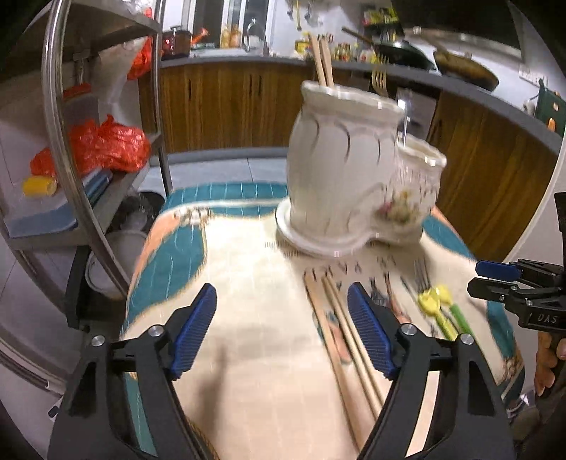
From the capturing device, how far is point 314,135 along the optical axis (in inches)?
5.57

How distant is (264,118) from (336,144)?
4.842 feet

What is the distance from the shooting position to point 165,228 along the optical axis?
22.2 centimetres

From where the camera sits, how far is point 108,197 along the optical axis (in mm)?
341

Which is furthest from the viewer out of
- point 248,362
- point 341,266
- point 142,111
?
point 142,111

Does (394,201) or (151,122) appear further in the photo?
(151,122)

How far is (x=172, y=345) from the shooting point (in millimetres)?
65

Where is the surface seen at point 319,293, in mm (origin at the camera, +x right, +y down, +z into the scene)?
(34, 54, 183)

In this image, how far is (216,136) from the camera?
140.3cm

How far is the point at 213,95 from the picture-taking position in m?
1.194

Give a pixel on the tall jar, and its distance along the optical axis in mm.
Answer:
[336,159], 140 mm

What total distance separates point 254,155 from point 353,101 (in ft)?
5.158

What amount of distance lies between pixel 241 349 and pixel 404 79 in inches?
34.75

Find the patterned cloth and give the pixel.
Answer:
[248, 283]

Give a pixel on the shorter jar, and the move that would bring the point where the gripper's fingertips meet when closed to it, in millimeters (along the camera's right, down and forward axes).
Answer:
(417, 191), offset (129, -73, 43)

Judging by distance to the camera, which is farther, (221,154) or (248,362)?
(221,154)

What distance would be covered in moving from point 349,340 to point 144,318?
0.539 feet

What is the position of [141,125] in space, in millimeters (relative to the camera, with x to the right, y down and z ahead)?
(-976, -749, 1161)

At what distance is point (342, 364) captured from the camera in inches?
5.30

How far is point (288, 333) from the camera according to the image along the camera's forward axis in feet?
0.501
